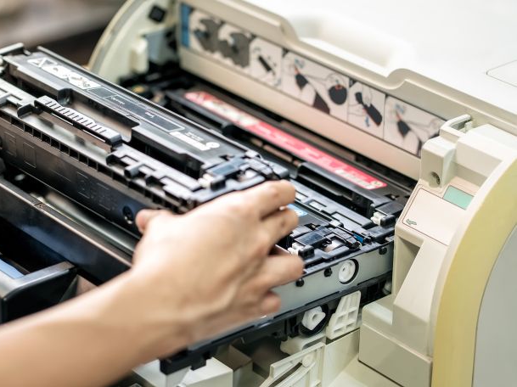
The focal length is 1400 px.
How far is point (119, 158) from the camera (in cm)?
118.6
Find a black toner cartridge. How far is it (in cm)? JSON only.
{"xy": [98, 137], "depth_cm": 121.0}
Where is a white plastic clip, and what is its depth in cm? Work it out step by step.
Pixel: (344, 316)
Endpoints: (331, 339), (359, 291)
Apparent span = sqrt((359 - 331)^2 + (339 - 291)^2) = 56 px
True span: about 4.9 cm
Depth = focal length * true span / apparent span = 1400 * 4.9 / 56 = 122.5 cm
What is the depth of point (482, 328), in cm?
118.3
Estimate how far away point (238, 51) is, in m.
1.472
